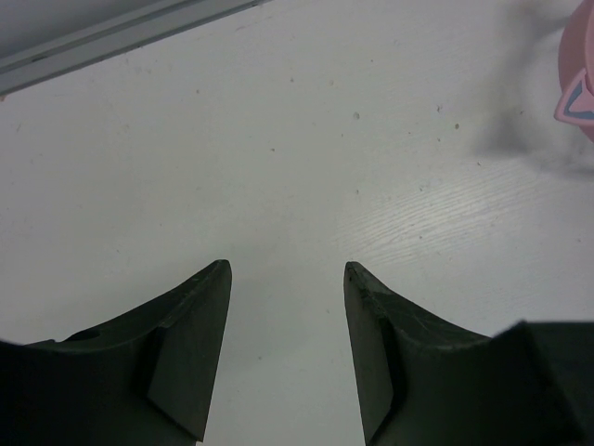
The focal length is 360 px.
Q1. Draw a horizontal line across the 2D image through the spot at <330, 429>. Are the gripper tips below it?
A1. no

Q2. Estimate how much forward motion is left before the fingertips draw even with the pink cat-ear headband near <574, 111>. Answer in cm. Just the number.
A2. 20.0

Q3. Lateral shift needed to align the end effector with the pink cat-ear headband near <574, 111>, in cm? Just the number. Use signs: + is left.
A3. -25.0

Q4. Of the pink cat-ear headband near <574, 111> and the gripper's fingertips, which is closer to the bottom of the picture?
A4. the gripper's fingertips

